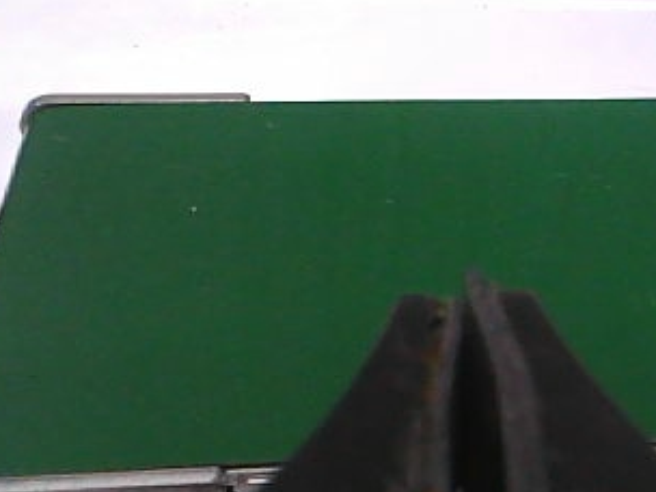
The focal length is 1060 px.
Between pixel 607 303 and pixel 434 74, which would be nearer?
pixel 607 303

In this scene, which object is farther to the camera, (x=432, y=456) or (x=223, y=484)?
(x=223, y=484)

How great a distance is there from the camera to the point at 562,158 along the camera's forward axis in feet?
1.235

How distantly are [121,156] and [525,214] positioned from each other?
142mm

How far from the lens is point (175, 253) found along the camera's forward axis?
34.8 centimetres

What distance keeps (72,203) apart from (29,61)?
0.187 m

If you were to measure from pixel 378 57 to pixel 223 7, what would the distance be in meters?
0.091

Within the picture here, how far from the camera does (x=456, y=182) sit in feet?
1.209

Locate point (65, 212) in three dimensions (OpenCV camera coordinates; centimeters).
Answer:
(-8.5, -1.2, 36.2)

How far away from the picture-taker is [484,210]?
35.9cm

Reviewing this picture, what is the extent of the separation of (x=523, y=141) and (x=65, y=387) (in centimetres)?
17.6

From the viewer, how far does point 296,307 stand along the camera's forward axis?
1.089 ft

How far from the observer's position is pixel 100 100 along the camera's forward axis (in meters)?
0.400

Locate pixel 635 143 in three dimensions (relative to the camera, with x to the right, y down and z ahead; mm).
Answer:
(114, -37, 381)

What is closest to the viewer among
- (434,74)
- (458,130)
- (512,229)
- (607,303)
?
(607,303)

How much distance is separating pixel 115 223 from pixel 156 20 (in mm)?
221

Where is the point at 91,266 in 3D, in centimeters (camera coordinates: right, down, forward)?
(-7.3, 0.6, 34.5)

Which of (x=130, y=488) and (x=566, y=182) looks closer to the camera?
(x=130, y=488)

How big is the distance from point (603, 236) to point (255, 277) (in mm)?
115

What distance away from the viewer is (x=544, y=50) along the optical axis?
21.01 inches

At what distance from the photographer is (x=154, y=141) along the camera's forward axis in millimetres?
384

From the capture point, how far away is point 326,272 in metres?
0.341

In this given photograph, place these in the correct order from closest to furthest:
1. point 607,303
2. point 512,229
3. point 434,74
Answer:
point 607,303, point 512,229, point 434,74
